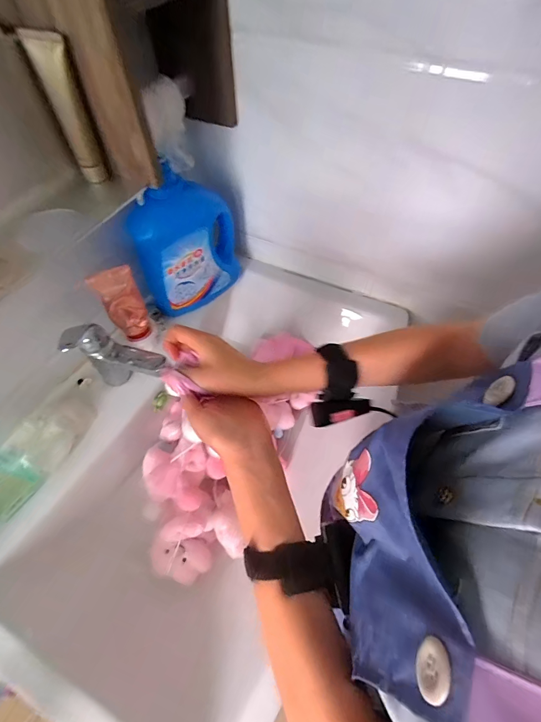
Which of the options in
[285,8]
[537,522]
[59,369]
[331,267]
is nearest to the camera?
[537,522]

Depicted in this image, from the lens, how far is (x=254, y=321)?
0.75m

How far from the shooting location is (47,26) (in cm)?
32.3

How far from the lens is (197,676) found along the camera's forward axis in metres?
0.43

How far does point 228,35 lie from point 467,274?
46.9 centimetres

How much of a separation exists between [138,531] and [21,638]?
0.571 ft

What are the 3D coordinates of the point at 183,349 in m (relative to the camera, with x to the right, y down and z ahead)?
(-0.101, -0.013, 0.395)

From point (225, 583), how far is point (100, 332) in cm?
44.1

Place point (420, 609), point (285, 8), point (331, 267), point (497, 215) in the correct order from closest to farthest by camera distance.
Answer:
point (420, 609) → point (285, 8) → point (497, 215) → point (331, 267)

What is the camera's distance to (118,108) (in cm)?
35.9

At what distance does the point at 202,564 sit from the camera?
499 millimetres

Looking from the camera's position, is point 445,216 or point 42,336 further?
point 42,336

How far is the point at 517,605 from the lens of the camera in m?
0.14

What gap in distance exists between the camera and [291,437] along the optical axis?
24.33 inches

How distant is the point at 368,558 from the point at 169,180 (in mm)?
519

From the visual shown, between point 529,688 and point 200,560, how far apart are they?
46.3 centimetres

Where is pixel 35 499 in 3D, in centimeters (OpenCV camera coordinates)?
(-33.0, 19.5, 47.8)

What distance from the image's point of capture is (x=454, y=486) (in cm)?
21.3

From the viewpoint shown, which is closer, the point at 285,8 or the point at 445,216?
the point at 285,8

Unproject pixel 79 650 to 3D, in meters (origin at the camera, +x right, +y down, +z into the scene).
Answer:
(-0.227, 0.344, 0.403)

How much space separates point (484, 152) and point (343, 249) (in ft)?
0.79

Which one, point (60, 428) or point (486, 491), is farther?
point (60, 428)

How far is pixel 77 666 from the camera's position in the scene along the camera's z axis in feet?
1.28
